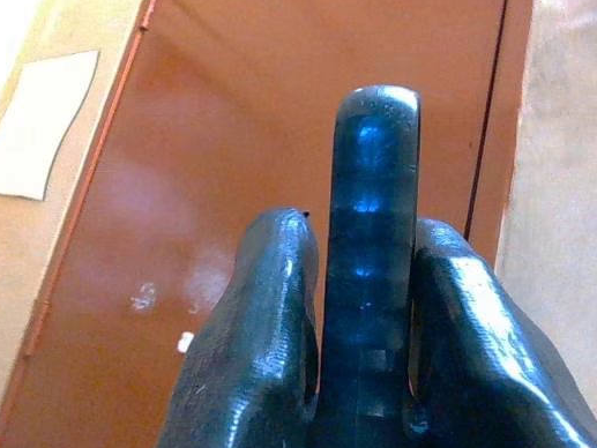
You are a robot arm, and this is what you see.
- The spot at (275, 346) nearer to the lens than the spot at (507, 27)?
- yep
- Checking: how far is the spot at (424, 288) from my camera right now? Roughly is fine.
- The depth of the spot at (424, 288) is 0.08 m.
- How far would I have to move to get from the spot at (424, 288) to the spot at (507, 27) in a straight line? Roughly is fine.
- The spot at (424, 288) and the spot at (507, 27) sit about 0.72 m from each other.
